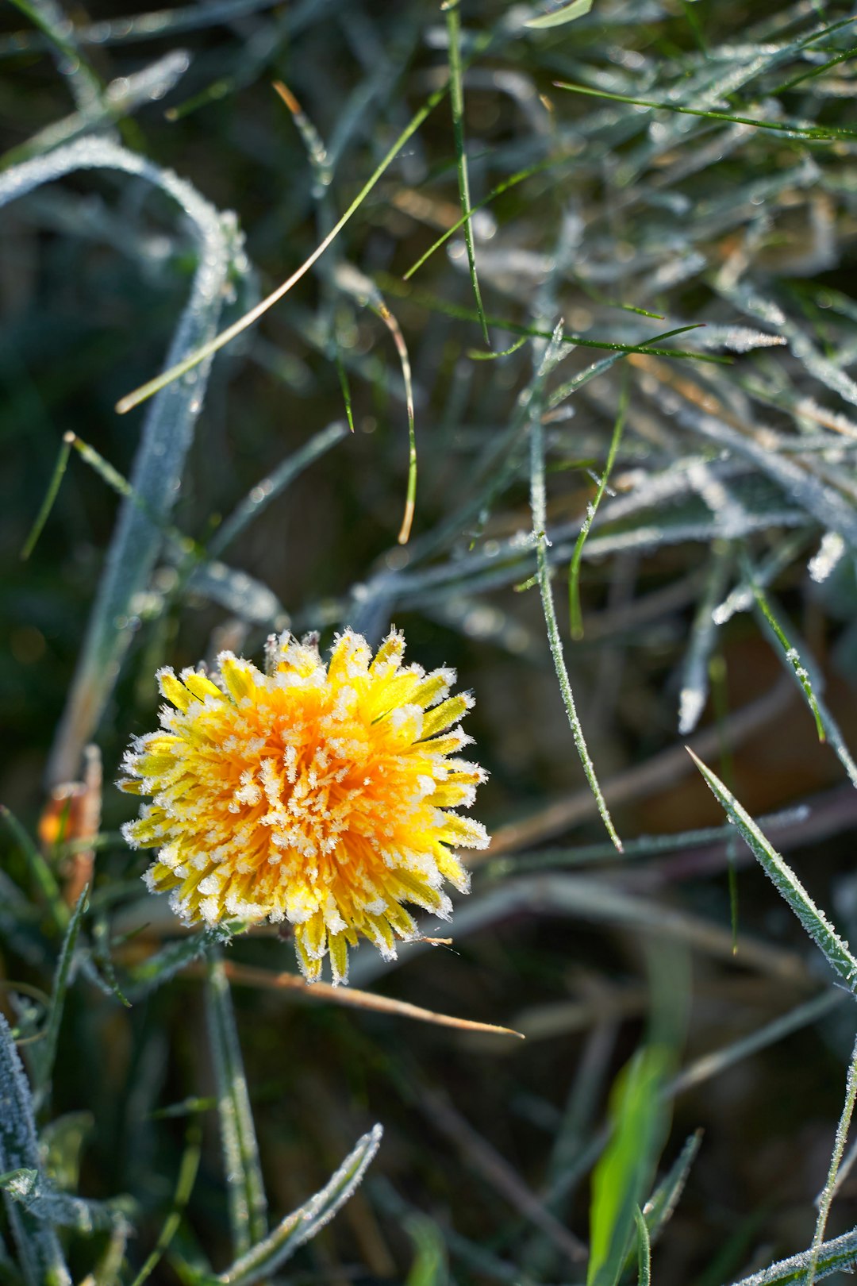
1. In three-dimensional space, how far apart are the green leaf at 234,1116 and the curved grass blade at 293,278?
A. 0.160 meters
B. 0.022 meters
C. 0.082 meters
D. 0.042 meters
C
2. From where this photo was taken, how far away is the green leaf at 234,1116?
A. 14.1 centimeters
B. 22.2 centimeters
A
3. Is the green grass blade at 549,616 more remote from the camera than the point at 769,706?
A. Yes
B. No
B
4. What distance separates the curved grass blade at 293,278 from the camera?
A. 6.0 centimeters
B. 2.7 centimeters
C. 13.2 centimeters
C
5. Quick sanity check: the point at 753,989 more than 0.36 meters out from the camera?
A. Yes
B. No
B
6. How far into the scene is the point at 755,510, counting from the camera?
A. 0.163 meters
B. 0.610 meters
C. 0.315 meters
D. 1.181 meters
A
